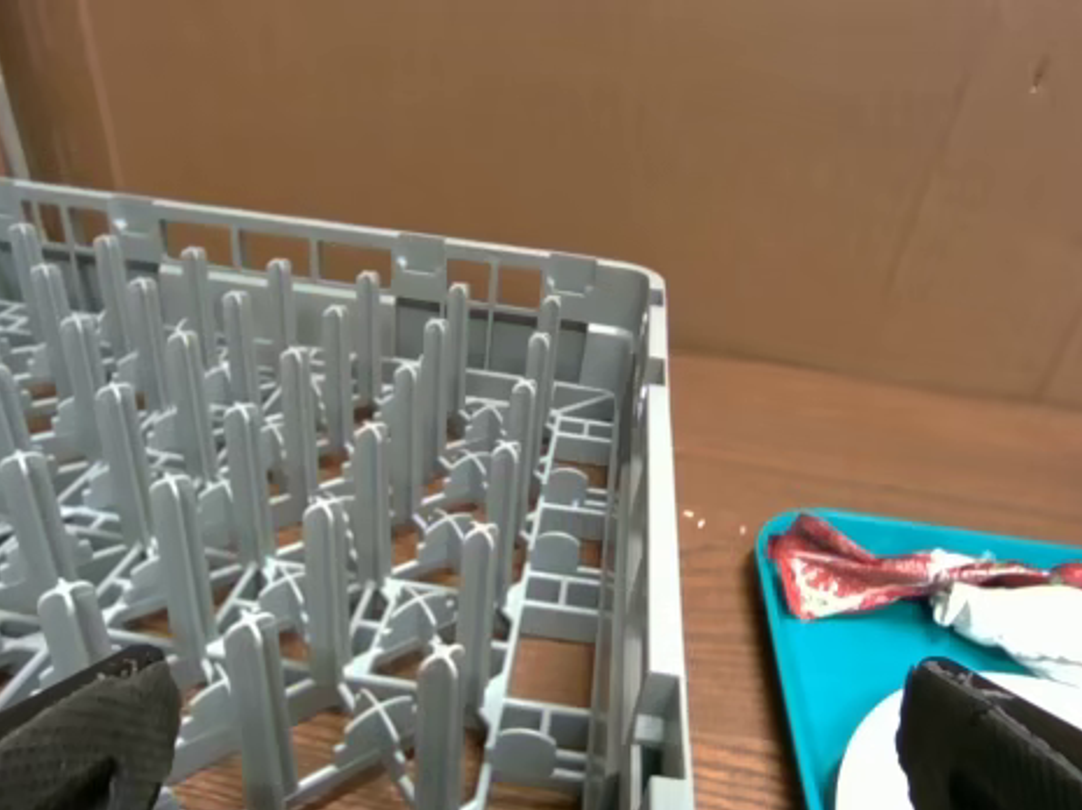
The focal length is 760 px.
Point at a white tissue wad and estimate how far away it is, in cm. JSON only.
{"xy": [1076, 636], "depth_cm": 31.6}
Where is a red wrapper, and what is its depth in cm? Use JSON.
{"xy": [836, 580], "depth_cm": 35.6}
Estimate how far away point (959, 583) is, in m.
0.343
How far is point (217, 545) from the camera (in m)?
0.340
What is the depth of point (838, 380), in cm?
59.7
